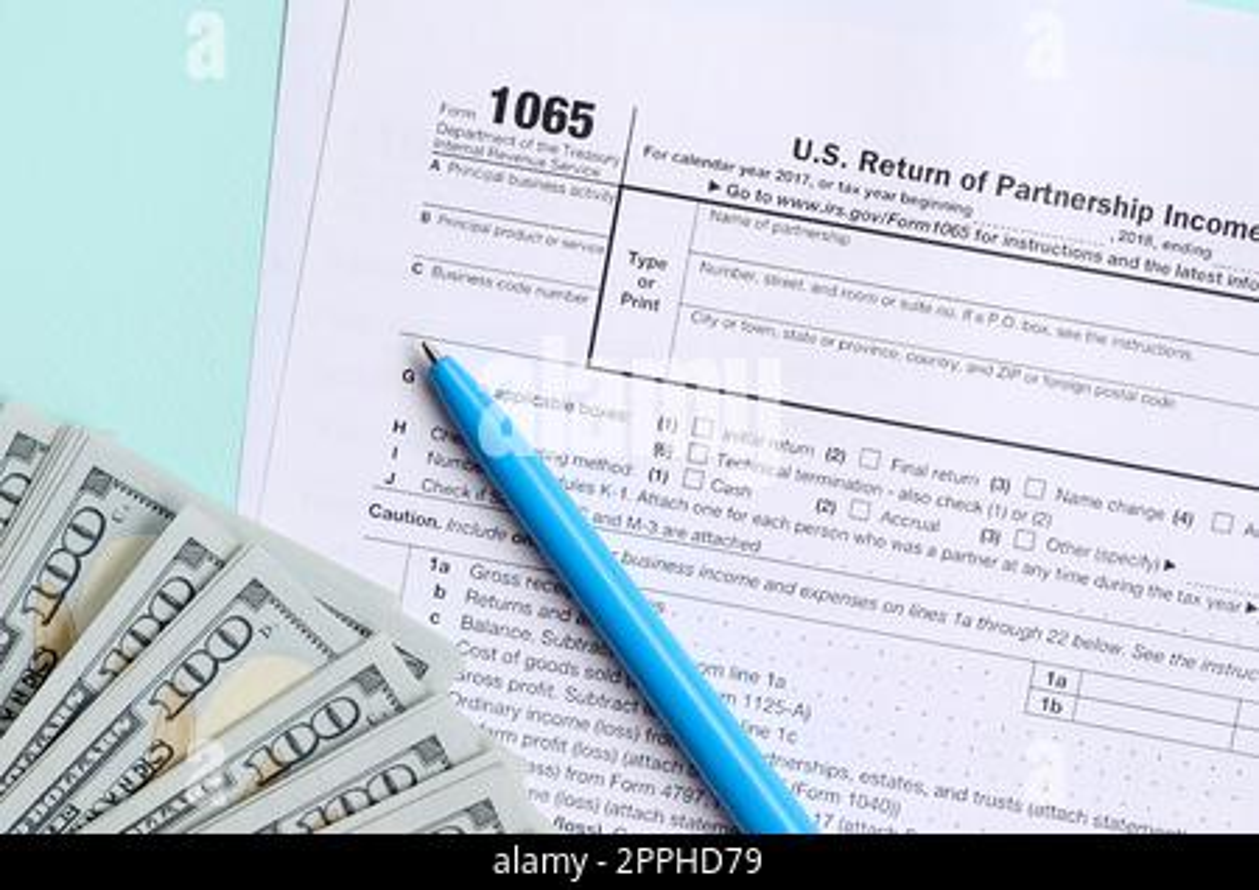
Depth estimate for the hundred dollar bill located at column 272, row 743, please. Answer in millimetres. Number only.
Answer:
446
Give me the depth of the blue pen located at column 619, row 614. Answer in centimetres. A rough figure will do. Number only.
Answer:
45
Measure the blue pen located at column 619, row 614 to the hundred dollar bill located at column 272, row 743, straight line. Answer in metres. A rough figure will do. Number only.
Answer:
0.06
